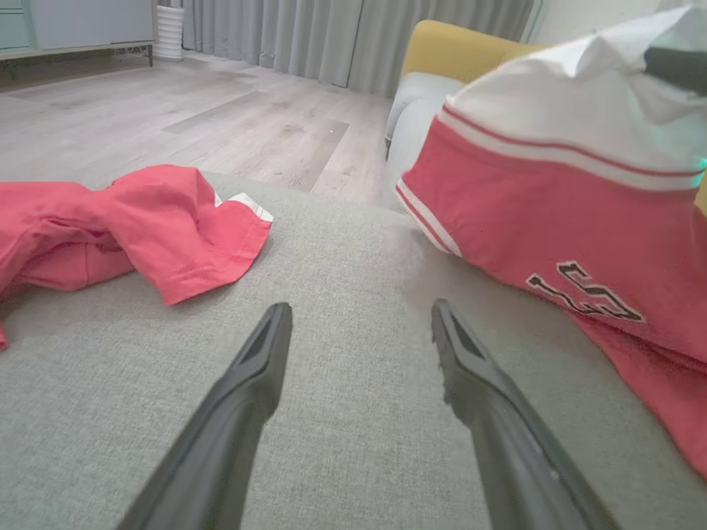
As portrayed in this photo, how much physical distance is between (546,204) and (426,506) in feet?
0.725

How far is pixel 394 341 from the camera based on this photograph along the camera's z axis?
0.257 metres

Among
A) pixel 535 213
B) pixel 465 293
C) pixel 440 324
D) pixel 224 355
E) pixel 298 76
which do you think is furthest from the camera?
pixel 298 76

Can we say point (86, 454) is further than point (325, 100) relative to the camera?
No

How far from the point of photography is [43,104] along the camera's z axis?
1595mm

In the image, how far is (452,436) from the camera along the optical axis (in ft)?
0.676

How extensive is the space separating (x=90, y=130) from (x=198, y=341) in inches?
65.75

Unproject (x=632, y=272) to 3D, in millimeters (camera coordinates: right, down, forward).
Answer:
(204, 5, 255)

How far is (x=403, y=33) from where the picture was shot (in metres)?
3.316

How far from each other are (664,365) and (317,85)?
3.652 meters

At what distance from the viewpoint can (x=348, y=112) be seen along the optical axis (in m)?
2.665

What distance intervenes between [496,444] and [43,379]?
23.7 centimetres

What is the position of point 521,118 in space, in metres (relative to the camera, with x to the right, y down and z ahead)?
(0.114, -0.100, 0.246)

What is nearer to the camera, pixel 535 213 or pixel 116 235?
pixel 116 235

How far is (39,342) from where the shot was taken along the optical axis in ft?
0.688

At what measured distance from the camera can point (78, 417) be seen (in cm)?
18.0

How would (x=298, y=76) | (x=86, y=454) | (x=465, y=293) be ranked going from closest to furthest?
(x=86, y=454) < (x=465, y=293) < (x=298, y=76)

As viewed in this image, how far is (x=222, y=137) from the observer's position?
66.34 inches

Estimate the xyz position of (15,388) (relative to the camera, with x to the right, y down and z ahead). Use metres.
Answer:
(-0.181, 0.066, 0.186)

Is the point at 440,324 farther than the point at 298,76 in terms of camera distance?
No

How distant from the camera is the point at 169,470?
5.7cm

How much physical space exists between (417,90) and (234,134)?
929 mm

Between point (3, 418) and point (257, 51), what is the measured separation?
4.077 metres
